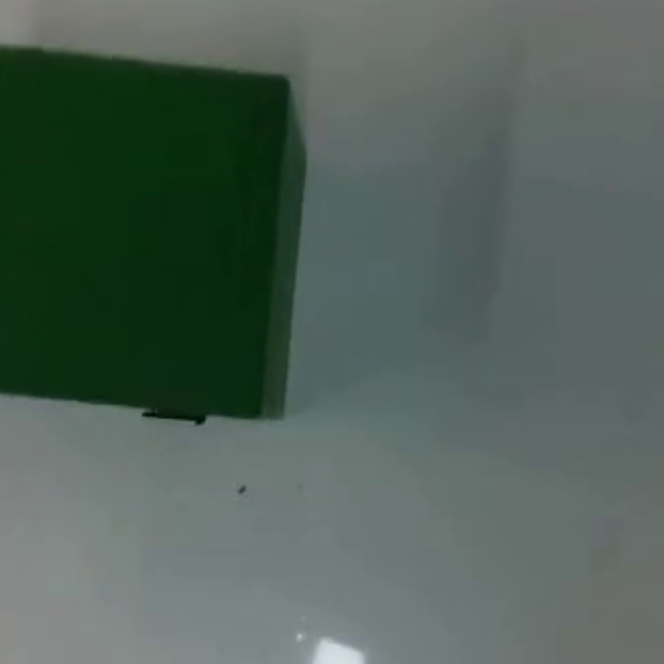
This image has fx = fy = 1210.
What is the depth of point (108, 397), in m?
0.176
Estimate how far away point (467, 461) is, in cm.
22.5
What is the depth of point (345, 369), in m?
0.225
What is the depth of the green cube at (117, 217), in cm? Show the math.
Physical span ~ 4.9 cm
Endpoints: (99, 401), (133, 62)
Apparent span = sqrt((133 - 99)**2 + (401 - 62)**2) = 341 px
Depth = focal length * physical span / apparent span = 1210 * 4.9 / 341 = 17.4 cm
